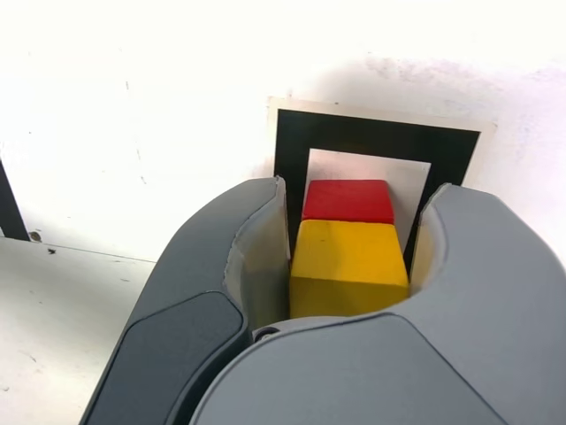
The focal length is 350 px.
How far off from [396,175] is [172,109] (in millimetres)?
120

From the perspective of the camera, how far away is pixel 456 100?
0.508ft

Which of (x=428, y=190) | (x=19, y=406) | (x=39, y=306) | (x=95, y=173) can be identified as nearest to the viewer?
(x=428, y=190)

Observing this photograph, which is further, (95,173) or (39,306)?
(39,306)

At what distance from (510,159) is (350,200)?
8.0 centimetres

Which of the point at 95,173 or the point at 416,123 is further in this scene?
the point at 95,173

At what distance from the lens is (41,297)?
0.267 m

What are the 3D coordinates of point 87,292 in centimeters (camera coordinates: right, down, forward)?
(-14.4, 5.9, 25.6)

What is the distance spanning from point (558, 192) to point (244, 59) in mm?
165

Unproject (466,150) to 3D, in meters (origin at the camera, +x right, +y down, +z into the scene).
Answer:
(0.090, -0.030, 0.165)

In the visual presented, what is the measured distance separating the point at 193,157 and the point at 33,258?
158 mm

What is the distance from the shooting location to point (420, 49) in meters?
0.147

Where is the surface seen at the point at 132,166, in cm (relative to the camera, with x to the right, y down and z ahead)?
(-8.5, -2.7, 19.7)

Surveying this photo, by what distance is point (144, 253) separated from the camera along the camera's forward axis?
0.749 ft

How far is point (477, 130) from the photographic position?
6.30 inches

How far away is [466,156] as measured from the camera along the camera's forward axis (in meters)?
0.166

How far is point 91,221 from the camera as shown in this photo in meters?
0.222

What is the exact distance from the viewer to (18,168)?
0.691 feet

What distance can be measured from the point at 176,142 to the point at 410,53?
0.403ft

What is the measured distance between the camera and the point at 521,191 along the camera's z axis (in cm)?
17.1

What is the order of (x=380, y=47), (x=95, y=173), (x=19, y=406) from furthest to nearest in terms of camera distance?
(x=19, y=406), (x=95, y=173), (x=380, y=47)

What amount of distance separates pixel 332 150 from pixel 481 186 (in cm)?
7.7

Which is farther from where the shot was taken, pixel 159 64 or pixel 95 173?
pixel 95 173
